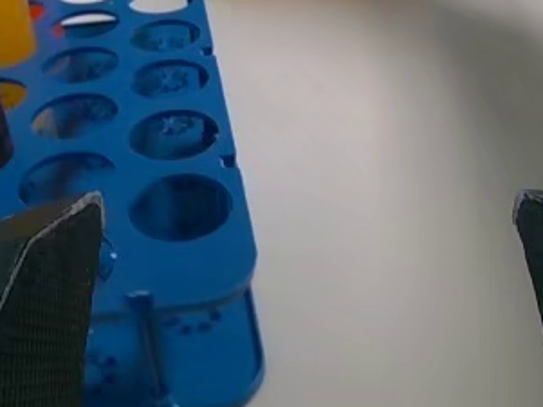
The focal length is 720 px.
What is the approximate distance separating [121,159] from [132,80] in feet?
0.156

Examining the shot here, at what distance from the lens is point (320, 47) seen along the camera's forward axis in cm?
36.1

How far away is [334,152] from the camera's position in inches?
11.40

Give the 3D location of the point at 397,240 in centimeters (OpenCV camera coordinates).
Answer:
(4.3, 1.2, 24.9)

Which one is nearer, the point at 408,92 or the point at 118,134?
the point at 118,134

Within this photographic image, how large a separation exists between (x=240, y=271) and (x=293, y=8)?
25.8 cm

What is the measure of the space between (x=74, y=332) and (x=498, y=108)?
266mm

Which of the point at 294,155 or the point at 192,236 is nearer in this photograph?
the point at 192,236

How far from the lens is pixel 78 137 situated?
219 mm

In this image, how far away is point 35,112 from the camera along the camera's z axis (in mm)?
232

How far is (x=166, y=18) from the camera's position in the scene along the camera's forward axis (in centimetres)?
28.4

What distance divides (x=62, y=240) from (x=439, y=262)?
17.5 cm

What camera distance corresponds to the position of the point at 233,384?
20.1 centimetres

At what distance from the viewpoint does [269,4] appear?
1.325 ft

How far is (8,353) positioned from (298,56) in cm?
30.2

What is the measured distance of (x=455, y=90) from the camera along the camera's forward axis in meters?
0.328

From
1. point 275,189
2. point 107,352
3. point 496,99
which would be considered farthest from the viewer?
point 496,99

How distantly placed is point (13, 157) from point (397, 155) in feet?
0.489

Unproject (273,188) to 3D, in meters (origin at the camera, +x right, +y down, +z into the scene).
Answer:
(0.001, -0.006, 0.272)

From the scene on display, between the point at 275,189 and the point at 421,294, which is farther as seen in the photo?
the point at 275,189

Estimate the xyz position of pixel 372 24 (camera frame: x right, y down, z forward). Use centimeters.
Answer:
(5.4, -9.7, 38.2)

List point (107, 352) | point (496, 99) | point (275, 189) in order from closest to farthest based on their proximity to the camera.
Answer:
1. point (107, 352)
2. point (275, 189)
3. point (496, 99)

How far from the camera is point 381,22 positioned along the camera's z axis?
1.259 ft
